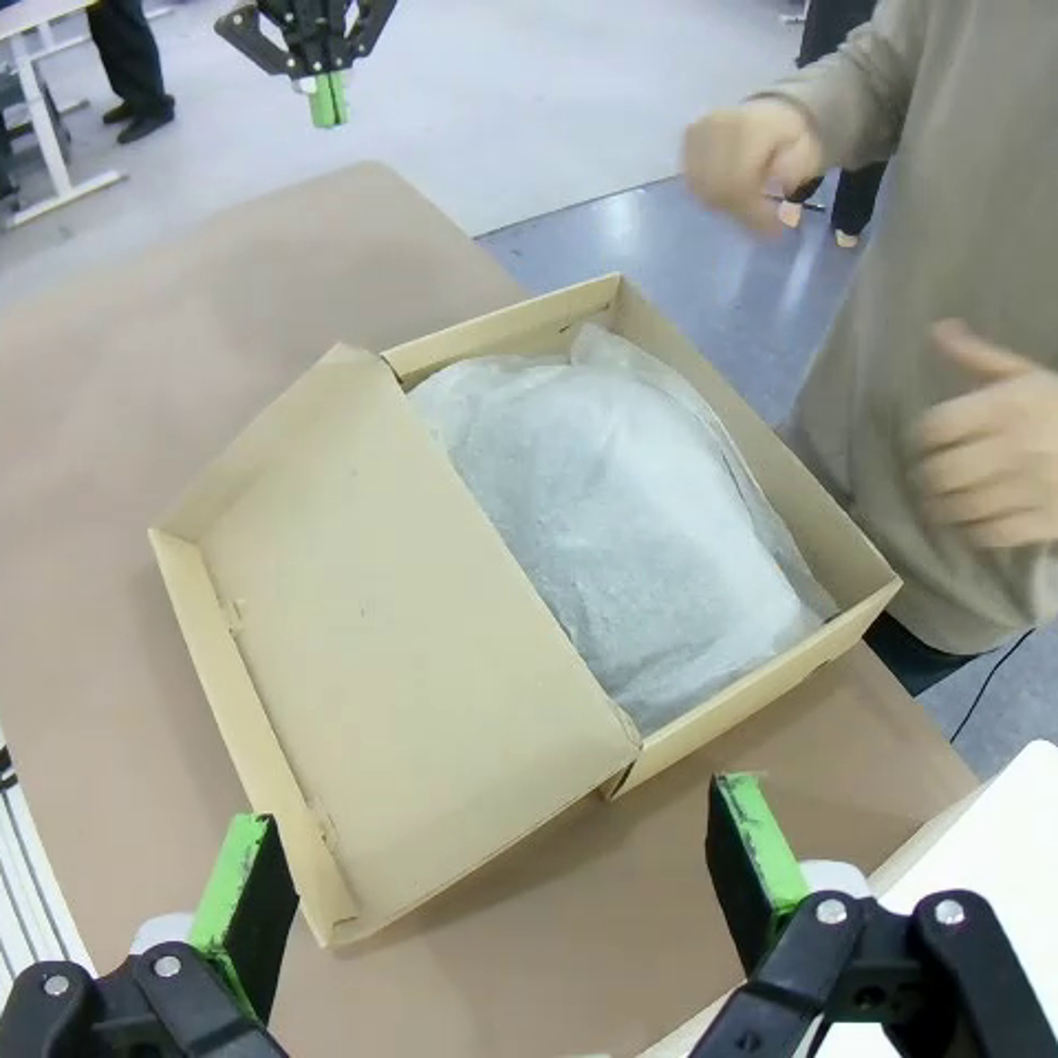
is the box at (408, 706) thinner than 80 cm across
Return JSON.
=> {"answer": true}
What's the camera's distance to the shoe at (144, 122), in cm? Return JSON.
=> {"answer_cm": 269.0}
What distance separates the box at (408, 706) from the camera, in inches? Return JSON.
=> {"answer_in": 18.9}
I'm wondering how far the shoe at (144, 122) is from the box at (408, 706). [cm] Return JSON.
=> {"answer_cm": 316.9}
